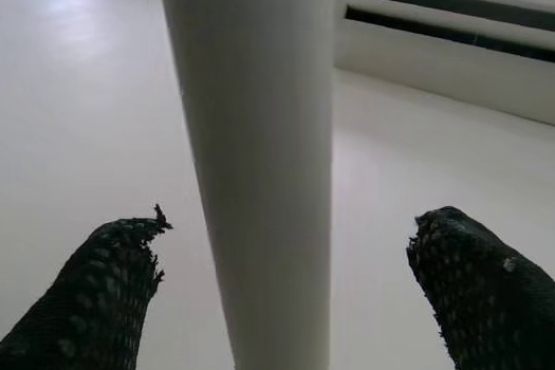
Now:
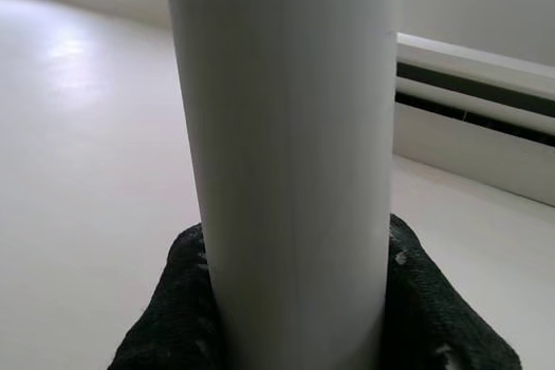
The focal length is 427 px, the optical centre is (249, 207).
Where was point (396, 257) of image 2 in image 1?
on the gripper
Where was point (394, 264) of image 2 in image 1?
on the gripper
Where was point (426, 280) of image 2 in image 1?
on the gripper
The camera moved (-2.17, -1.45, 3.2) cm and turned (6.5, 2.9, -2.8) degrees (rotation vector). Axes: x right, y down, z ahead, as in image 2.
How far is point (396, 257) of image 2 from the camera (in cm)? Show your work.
In image 1: it moves with the camera, so can't triangulate
Estimated depth ≈ 7.1 cm
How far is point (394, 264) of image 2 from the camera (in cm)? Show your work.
In image 1: it moves with the camera, so can't triangulate
Estimated depth ≈ 7.0 cm
